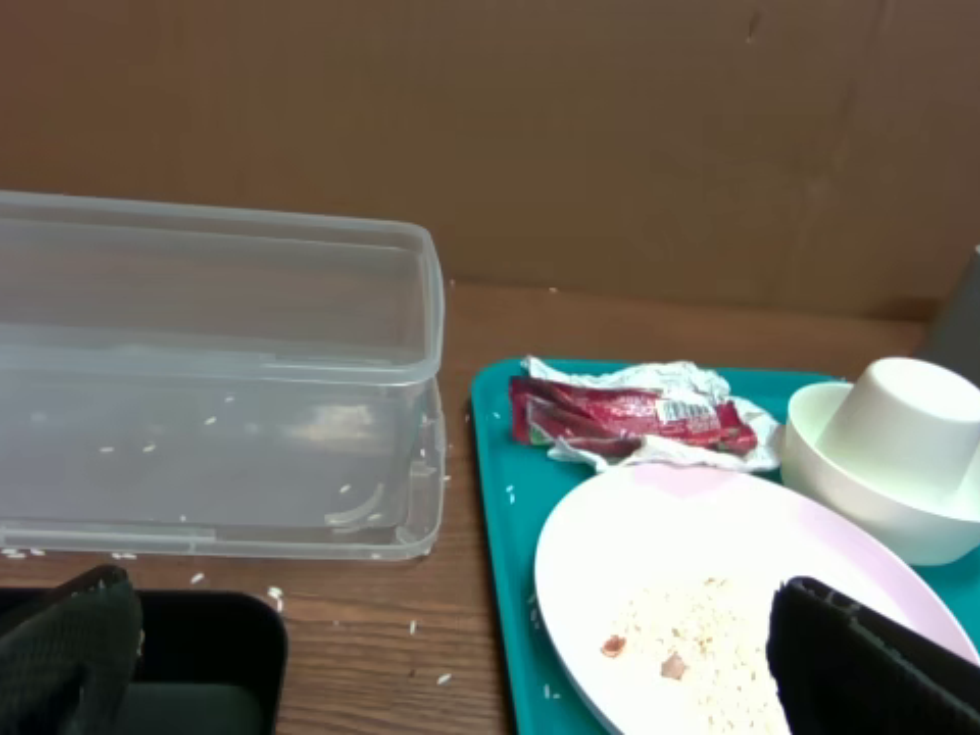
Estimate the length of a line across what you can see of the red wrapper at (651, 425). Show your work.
Real size: about 13.5 cm
Edge pixels: (514, 411), (755, 437)
Size in pixels = sqrt((755 - 514)^2 + (437 - 411)^2) = 242 px
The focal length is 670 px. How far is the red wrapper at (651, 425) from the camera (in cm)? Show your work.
Distance from the camera = focal length * real size / size in pixels = 670 * 13.5 / 242 = 37.4 cm
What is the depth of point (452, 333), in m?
0.525
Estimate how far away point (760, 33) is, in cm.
51.5
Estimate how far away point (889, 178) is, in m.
0.574
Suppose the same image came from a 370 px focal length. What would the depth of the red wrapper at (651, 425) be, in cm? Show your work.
Distance from the camera = focal length * real size / size in pixels = 370 * 13.5 / 242 = 20.6 cm
